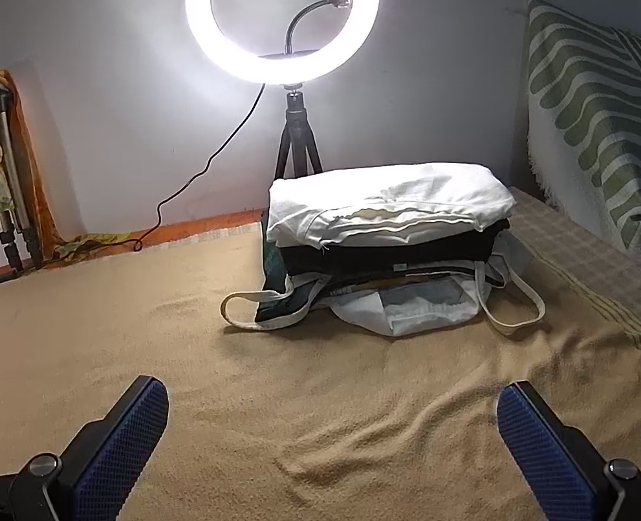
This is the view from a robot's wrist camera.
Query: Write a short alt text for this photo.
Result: A pile of folded fabric with pale straps sits on a tan blanket in front of a lit ring light, with two gripper fingers in the foreground.
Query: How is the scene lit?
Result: Bright glow at the top, dimmer toward the edges
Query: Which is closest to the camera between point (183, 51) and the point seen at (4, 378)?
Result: point seen at (4, 378)
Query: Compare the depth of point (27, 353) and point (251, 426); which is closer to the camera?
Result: point (251, 426)
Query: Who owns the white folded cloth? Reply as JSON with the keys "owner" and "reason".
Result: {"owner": null, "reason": "The photo doesn't show who the cloth belongs to, so I can't tell."}
